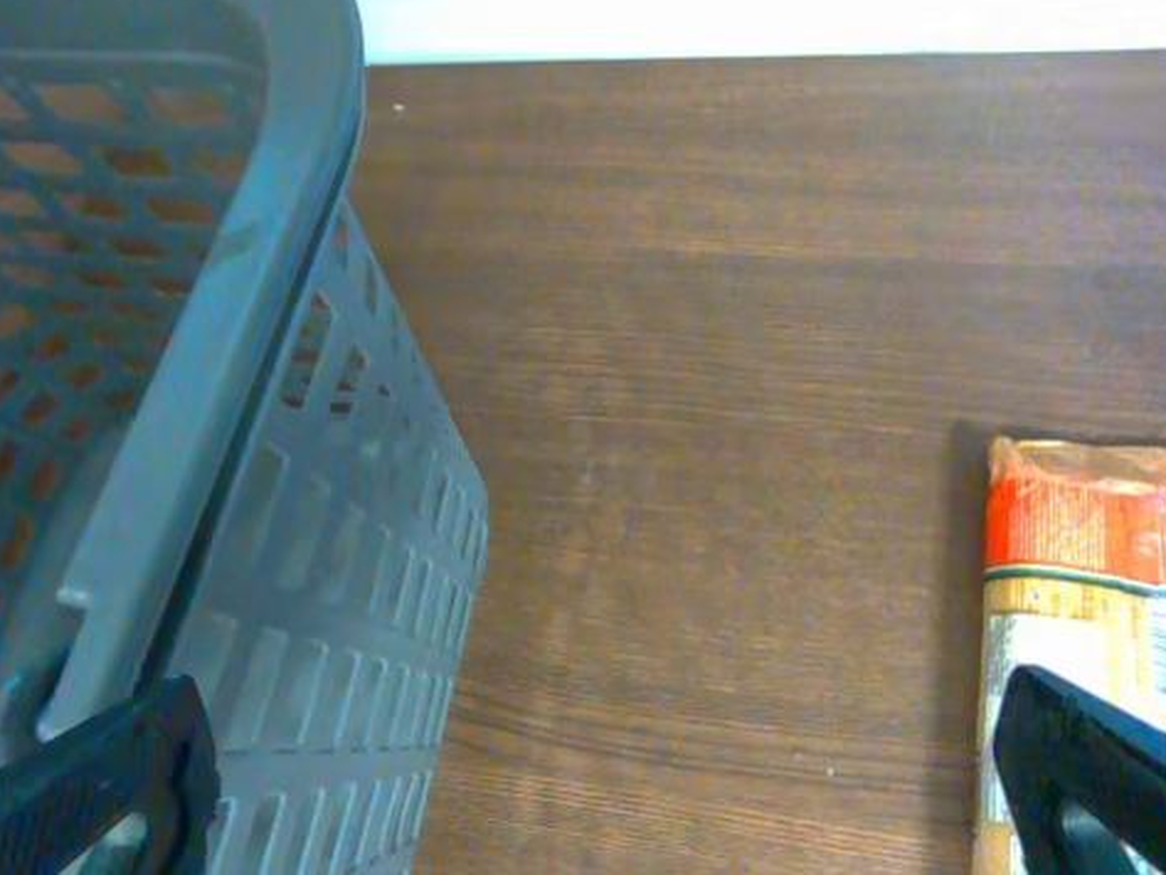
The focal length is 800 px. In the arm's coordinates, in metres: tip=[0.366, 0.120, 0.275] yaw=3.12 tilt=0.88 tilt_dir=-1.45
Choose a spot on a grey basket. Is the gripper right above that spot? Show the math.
Grey basket: pixel (149, 472)
Going straight down, the gripper lands at: (713, 765)
Error right in the image ≈ -0.071 m
Error up in the image ≈ 0.035 m
Image right, in the arm's axes = (cos(yaw), sin(yaw)) = (cos(3.12), sin(3.12)) = (-1.000, 0.022)
Image up, in the arm's axes = (-sin(yaw), cos(yaw)) = (-0.022, -1.000)
Move = error right × image right + error up × image up = -0.071 × (-1.000, 0.022) + 0.035 × (-0.022, -1.000) = (0.070, -0.037) m
New position = tip + move = (0.366, 0.120) + (0.070, -0.037) = (0.436, 0.083) m
Distance to move = √(0.070² + (-0.037)²) = 0.079 m
Lined up (within 0.02 m)? 0.079 ≥ 0.02, so no
